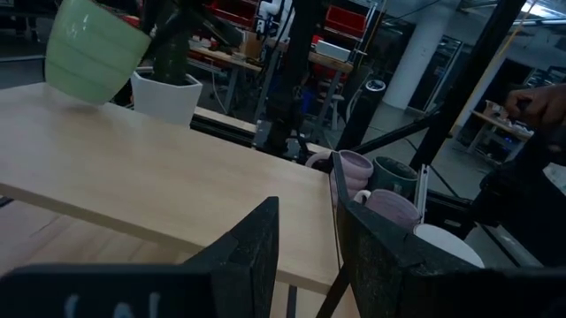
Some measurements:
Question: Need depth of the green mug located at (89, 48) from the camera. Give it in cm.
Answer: It's about 30 centimeters away.

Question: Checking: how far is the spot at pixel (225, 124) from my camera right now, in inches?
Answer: It's 32 inches away.

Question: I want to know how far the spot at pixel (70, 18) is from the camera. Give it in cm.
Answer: 29 centimeters, roughly.

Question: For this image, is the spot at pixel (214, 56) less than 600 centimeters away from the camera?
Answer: yes

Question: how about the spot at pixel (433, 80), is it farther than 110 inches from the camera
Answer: yes

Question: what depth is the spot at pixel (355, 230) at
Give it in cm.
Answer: Its depth is about 8 centimeters.

